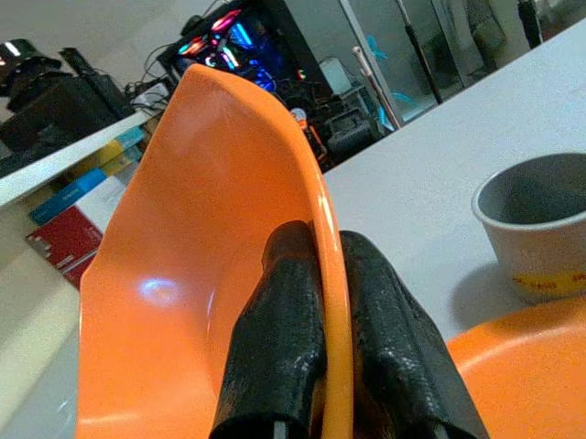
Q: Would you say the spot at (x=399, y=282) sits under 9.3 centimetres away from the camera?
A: Yes.
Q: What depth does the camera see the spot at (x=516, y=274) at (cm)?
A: 23.3 centimetres.
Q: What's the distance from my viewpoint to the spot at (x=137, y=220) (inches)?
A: 7.6 inches.
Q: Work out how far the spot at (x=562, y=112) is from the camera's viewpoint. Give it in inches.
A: 16.9 inches.
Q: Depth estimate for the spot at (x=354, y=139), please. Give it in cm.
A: 79.4 centimetres.
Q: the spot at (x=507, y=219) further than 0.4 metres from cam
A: No.
